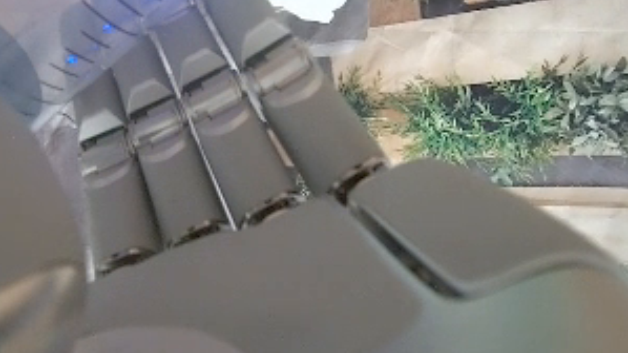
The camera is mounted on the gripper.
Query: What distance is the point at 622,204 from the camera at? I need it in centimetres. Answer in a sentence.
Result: It's about 58.4 centimeters away.
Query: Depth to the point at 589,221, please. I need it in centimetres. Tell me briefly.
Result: 59.6 centimeters.
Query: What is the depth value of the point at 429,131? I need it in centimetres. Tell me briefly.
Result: About 60.5 centimeters from the camera.
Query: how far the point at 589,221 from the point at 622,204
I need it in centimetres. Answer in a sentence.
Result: That's roughly 3.2 centimeters.
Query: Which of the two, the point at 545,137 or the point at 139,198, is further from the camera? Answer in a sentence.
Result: The point at 545,137 is further.
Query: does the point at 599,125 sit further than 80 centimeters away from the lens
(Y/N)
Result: N
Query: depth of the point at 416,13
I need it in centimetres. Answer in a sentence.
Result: The point at 416,13 sits about 57.2 centimeters away.
